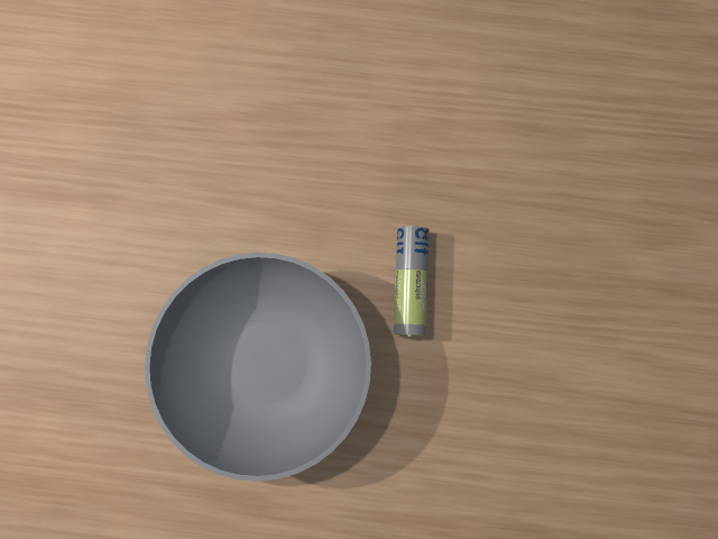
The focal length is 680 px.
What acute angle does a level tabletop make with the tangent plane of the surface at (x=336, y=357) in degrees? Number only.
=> 41
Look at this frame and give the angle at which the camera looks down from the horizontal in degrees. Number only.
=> 84
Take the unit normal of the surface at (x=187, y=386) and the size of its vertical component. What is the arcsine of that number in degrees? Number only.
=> 44
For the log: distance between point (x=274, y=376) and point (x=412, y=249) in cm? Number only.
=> 12.2
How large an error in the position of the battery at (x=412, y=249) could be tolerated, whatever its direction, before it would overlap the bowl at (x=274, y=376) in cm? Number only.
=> 2.7
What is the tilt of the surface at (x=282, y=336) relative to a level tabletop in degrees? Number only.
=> 0
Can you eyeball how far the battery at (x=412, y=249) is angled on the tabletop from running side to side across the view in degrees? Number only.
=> 88
